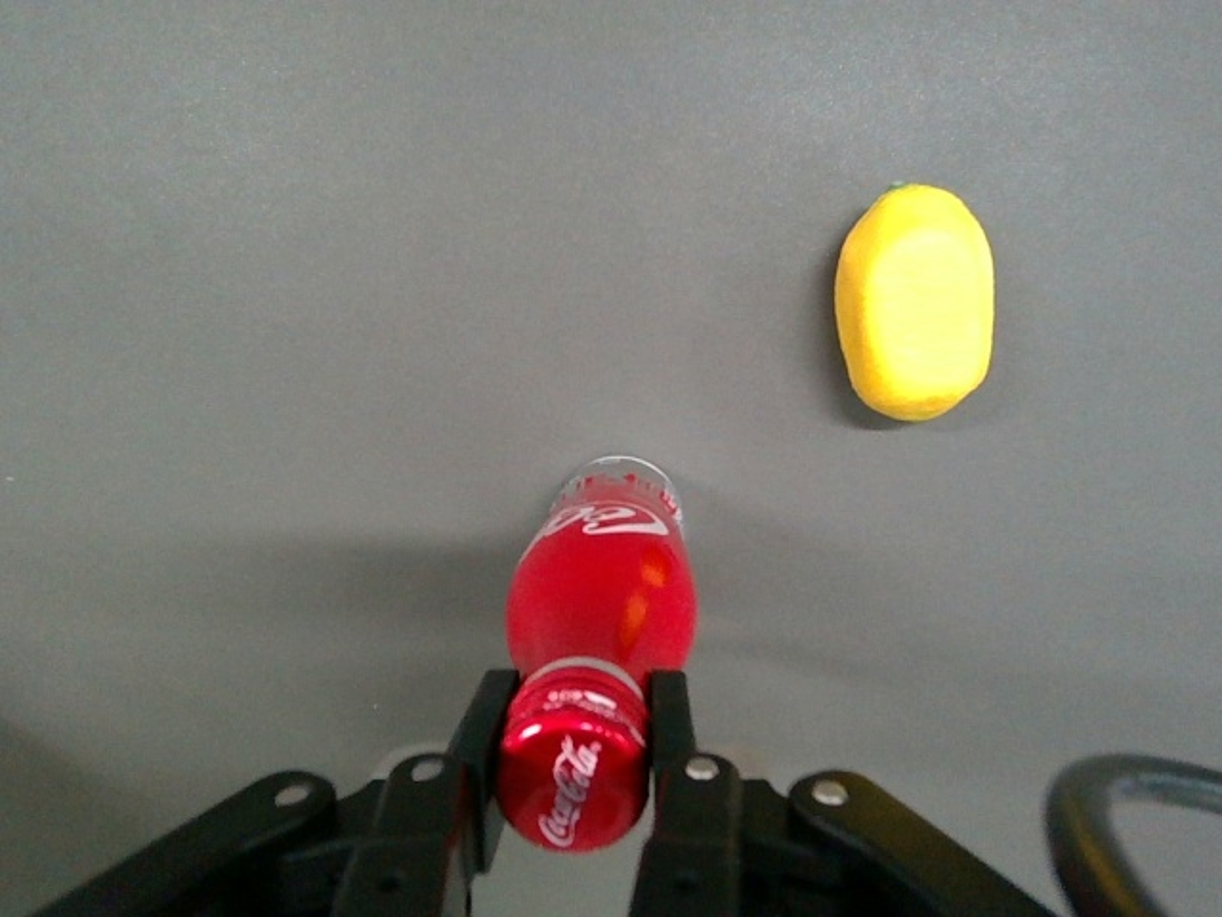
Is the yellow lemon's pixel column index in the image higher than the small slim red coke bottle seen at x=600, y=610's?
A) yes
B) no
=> A
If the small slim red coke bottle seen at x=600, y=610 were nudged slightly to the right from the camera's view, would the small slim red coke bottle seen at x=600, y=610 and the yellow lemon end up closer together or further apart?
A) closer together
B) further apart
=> A
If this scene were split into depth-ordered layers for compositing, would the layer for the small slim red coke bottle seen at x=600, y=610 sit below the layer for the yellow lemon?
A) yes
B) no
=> B
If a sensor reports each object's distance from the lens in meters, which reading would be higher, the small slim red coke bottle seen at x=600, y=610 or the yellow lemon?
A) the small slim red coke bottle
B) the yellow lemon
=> B
